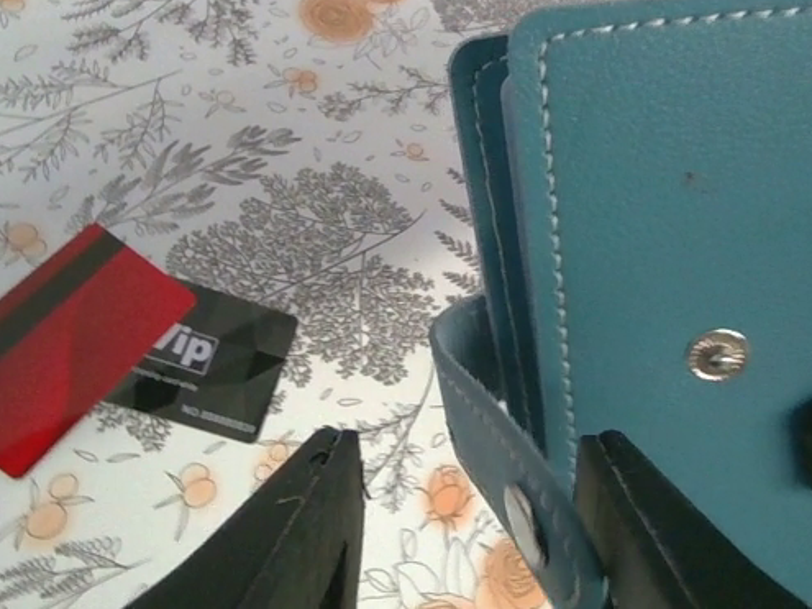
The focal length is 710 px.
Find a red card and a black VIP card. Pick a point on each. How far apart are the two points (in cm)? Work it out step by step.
Red card: pixel (38, 358), depth ≈ 25.3 cm
Black VIP card: pixel (202, 383), depth ≈ 26.8 cm
Offset across the image ≈ 5.6 cm
Depth offset = 26.8 − 25.3 = 1.5 cm
Distance = √(offset across the image² + depth offset²) = √(5.6² + 1.5²) = 5.8 cm
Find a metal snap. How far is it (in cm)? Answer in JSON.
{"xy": [719, 350], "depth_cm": 9.8}
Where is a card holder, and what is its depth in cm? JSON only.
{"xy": [776, 158], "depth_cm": 8.8}
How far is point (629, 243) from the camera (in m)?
0.093
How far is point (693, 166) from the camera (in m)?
0.088
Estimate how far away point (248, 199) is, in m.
0.313
